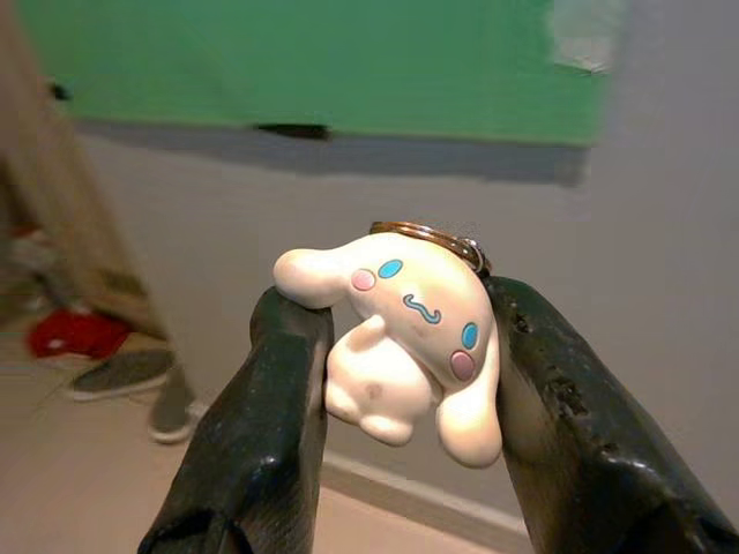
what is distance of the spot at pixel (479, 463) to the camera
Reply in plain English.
The spot at pixel (479, 463) has a depth from the camera of 7.8 centimeters.
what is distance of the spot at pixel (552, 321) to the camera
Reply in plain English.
The spot at pixel (552, 321) has a depth from the camera of 7.9 centimeters.
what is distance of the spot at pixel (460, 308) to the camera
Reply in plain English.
The spot at pixel (460, 308) has a depth from the camera of 8.0 centimeters.
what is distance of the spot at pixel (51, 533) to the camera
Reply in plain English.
The spot at pixel (51, 533) has a depth from the camera of 84.0 centimeters.
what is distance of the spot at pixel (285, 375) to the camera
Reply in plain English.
The spot at pixel (285, 375) has a depth from the camera of 6.8 centimeters.
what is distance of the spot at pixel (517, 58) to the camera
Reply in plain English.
The spot at pixel (517, 58) has a depth from the camera of 34.8 centimeters.
